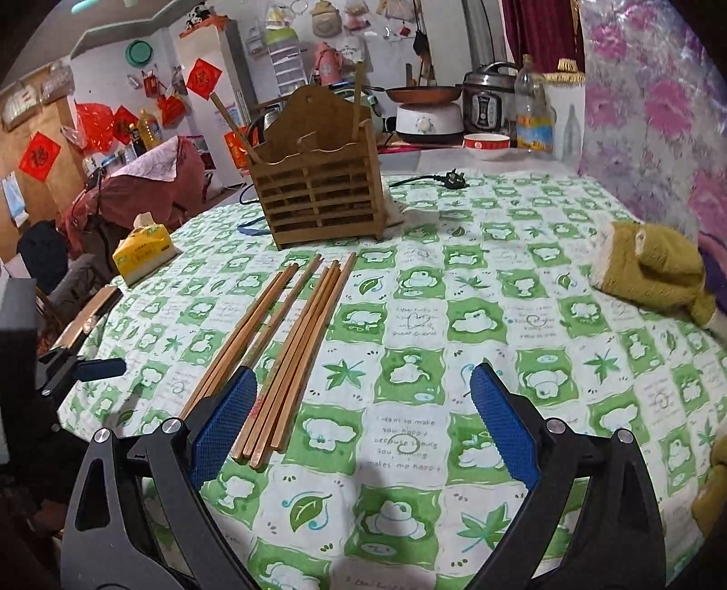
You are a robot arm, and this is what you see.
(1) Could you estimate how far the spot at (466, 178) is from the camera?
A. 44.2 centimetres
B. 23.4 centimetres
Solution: A
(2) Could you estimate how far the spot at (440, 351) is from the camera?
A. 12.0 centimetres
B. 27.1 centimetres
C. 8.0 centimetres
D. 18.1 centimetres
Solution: D
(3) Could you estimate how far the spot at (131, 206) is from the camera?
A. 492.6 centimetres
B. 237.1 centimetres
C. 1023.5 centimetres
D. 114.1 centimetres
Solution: D
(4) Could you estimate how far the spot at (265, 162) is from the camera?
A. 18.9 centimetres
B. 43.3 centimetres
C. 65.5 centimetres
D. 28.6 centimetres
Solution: D
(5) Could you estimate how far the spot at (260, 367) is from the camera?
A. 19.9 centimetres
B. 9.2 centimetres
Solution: A
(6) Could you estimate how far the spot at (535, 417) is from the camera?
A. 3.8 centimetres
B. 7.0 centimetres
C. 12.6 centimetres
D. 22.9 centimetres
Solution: B
